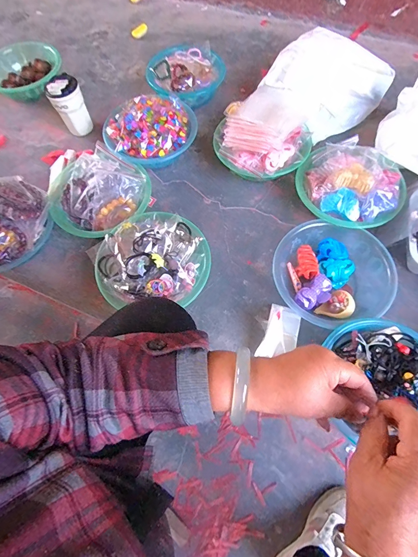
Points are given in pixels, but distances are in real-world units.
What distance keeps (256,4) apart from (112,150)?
0.884 meters

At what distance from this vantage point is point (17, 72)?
99.8 centimetres

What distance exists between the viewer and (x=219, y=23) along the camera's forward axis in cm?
112.3

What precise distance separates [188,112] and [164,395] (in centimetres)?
76.5

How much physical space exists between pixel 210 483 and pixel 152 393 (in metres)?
0.545

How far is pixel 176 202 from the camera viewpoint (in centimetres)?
79.5

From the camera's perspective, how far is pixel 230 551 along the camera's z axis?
25.49 inches

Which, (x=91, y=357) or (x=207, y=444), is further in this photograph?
(x=207, y=444)

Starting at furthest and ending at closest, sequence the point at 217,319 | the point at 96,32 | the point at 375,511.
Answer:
the point at 96,32
the point at 217,319
the point at 375,511

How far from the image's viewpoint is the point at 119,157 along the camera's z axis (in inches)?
29.99

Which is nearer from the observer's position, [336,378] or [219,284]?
[336,378]

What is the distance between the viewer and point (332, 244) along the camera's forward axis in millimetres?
655

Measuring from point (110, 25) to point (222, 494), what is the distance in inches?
60.25

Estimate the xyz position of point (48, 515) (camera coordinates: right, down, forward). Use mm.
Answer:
(-112, 164, 212)

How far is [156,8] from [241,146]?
89.4cm

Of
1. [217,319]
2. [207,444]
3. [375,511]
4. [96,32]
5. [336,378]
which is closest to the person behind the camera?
[375,511]

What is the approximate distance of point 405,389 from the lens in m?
0.516

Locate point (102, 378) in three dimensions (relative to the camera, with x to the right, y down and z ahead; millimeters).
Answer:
(-104, 97, 298)

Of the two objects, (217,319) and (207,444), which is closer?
(217,319)

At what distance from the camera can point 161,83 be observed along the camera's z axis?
885 millimetres

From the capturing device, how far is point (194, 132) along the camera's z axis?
0.801 metres

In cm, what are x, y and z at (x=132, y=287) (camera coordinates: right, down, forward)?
(-15.3, 1.8, 61.0)

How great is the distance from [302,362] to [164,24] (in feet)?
4.365
